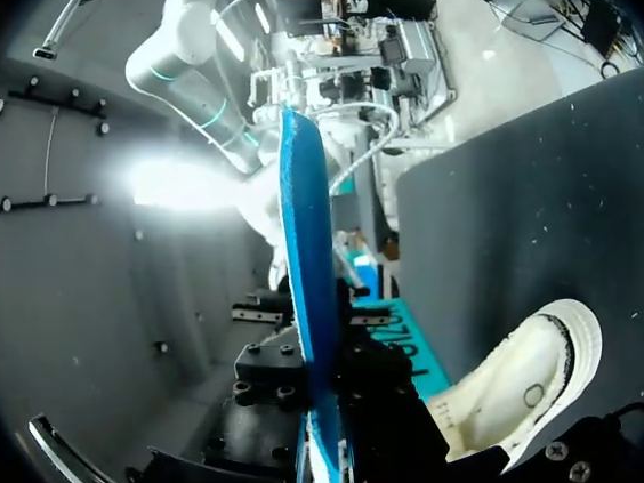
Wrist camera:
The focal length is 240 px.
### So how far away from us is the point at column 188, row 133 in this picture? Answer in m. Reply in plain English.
From the viewpoint of this photo, the point at column 188, row 133 is 2.995 m away.

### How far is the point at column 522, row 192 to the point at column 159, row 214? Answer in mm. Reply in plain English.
In the real scene, the point at column 522, row 192 and the point at column 159, row 214 are separated by 3387 mm, point to point.

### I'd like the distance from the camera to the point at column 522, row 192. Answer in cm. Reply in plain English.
From where the picture was taken, the point at column 522, row 192 is about 16.1 cm away.

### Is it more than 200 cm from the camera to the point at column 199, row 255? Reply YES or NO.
YES

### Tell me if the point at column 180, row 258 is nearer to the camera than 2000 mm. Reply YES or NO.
NO

